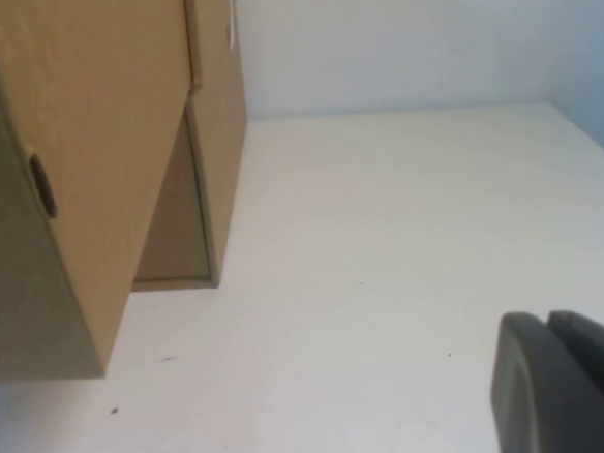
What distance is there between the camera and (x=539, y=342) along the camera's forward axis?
0.097 metres

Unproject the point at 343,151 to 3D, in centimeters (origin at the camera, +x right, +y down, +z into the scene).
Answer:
(4.3, -7.7, 63.7)

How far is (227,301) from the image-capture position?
0.418 metres

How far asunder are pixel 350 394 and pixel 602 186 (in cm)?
32.0

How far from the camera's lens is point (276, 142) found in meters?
0.671

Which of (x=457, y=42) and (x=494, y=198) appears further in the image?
(x=457, y=42)

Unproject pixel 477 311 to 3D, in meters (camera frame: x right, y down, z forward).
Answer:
(0.109, 0.053, 0.390)

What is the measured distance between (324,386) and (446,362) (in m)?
0.070

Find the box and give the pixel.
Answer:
(93, 158)

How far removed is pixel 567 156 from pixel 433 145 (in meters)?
0.124

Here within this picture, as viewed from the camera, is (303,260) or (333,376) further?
(303,260)

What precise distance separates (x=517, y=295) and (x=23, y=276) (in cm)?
31.8

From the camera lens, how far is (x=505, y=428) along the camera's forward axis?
10.9 centimetres

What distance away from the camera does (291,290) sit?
0.425 meters

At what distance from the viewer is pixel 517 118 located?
2.243ft

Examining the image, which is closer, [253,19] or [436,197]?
[436,197]

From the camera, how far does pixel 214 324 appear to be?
39.7 cm

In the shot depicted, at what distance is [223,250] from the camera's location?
0.462 m
